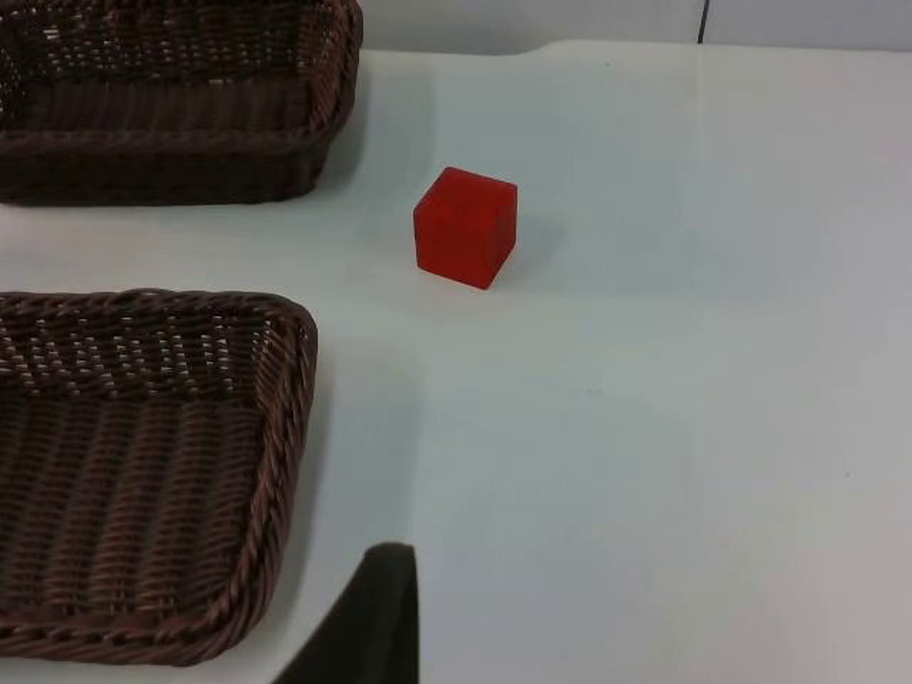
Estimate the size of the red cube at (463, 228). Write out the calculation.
True span ≈ 6.7 cm
Opposite edges: (449, 279), (479, 175)
Span in the image = √((479 − 449)² + (279 − 175)²) = 108 px
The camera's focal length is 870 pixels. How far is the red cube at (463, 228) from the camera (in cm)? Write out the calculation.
Distance = focal length × true span / span in the image = 870 × 6.7 / 108 = 54.0 cm
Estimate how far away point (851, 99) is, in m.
0.658
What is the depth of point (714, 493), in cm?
44.0
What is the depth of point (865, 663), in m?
0.382
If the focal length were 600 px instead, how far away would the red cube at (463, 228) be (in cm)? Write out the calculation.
Distance = focal length × true span / span in the image = 600 × 6.7 / 108 = 37.2 cm
